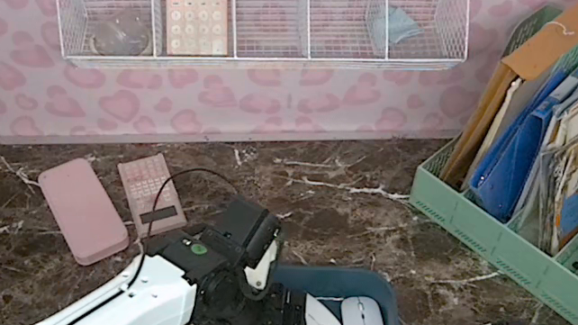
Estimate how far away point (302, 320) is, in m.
0.78
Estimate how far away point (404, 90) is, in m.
1.20
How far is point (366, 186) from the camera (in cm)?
115.9
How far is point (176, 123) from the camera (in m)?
1.25
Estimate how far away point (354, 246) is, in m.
1.08
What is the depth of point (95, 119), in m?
1.24
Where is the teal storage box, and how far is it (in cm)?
(327, 282), 100.4 cm
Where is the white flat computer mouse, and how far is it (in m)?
(318, 320), 0.957 m
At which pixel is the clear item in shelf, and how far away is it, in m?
(117, 37), 0.949 m
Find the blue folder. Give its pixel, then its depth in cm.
(496, 183), 101.1 cm
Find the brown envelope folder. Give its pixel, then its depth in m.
(532, 57), 0.857 m
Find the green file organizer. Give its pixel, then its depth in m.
(570, 187), 0.947 m
